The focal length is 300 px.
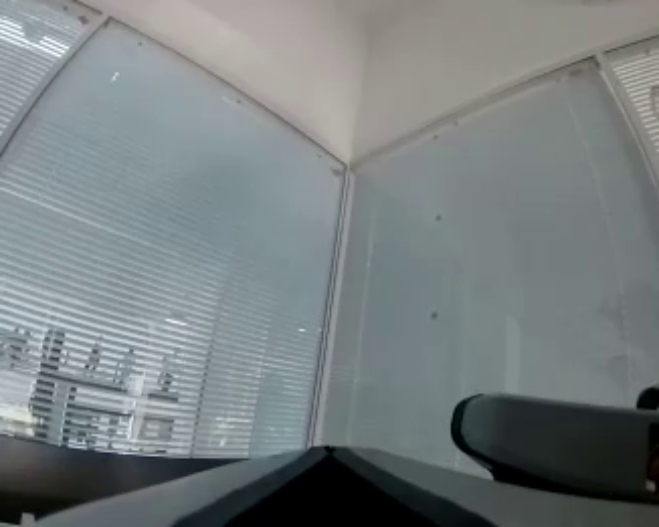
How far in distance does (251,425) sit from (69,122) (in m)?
1.10

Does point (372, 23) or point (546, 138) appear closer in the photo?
point (546, 138)

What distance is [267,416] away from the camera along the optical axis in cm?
95.1

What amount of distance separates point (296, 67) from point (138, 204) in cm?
102.1

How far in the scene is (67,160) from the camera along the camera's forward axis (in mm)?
693

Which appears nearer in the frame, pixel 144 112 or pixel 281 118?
pixel 144 112

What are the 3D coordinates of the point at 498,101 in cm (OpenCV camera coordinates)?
(60.7, -60.4, 98.5)

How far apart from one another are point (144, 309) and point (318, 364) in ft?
2.16

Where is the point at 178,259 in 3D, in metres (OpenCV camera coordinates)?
(-0.453, -0.019, 0.870)

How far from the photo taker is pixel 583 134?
0.72 meters

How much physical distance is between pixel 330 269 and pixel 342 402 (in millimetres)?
539

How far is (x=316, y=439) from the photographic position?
1048 mm

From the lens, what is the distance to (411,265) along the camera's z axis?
103.1 centimetres

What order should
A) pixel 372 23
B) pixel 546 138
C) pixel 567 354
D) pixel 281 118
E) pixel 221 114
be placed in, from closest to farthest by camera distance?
pixel 567 354 → pixel 546 138 → pixel 221 114 → pixel 281 118 → pixel 372 23

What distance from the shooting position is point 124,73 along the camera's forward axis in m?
0.83

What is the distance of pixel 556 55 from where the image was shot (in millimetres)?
846

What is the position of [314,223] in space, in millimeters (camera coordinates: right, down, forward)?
(-62, -168, 1260)

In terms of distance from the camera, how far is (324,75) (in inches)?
58.69

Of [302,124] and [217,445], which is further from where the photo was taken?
[302,124]

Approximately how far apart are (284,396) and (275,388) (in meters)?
0.05

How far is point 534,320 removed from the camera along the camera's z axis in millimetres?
675

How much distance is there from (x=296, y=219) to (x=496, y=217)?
0.72m

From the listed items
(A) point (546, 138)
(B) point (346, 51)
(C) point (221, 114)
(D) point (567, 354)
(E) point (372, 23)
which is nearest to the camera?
(D) point (567, 354)
